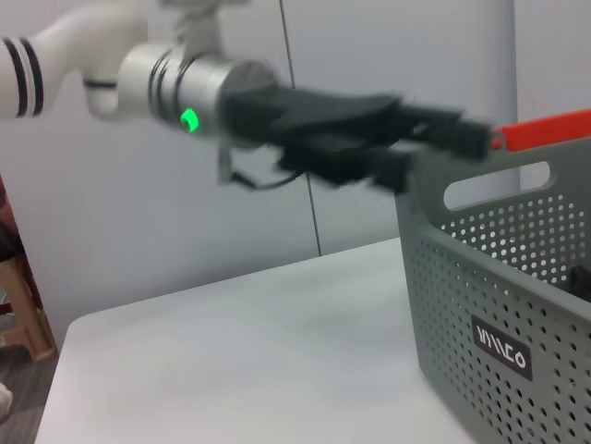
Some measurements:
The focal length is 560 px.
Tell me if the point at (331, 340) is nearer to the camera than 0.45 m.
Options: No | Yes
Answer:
No
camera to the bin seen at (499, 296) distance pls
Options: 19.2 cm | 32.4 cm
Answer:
32.4 cm
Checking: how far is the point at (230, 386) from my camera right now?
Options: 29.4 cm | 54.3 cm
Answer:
54.3 cm
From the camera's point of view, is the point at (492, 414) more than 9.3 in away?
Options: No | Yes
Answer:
Yes
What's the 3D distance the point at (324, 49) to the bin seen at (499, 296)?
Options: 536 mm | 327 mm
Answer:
536 mm
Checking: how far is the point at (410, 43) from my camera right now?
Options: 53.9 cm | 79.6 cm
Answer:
79.6 cm
